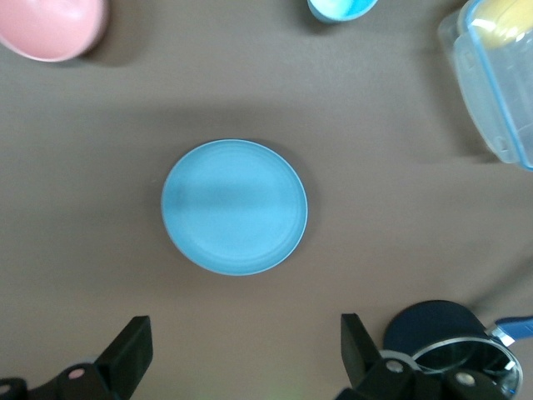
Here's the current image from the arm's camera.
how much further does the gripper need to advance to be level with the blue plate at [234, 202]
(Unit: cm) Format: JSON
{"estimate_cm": 30.0}

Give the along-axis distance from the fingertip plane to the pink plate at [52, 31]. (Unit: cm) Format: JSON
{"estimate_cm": 24.7}

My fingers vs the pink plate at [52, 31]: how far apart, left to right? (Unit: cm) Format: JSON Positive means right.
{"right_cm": -24.3}

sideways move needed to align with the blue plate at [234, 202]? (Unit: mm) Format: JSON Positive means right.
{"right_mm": -35}

